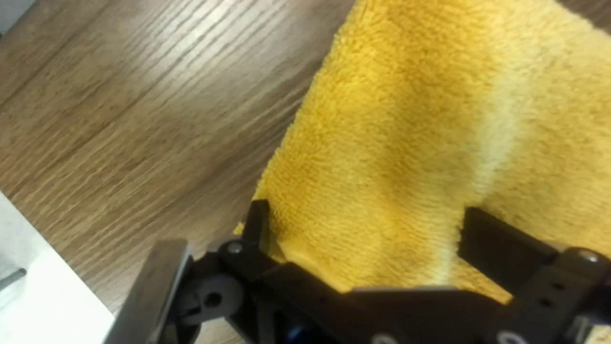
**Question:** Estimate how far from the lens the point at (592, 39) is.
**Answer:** 5.1 inches.

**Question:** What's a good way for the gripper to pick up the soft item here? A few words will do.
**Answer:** Pinch an edge or raised fold

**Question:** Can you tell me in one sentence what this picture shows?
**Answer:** A black robotic gripper is positioned over a fuzzy yellow cloth lying on a brown wood-grain surface.

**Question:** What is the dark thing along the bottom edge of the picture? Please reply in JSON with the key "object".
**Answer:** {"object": "robot gripper"}

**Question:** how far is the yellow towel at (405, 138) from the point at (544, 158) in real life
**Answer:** 2.1 inches.

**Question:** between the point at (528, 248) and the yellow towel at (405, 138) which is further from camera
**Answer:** The yellow towel at (405, 138).

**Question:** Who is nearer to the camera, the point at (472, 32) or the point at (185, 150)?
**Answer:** The point at (472, 32).

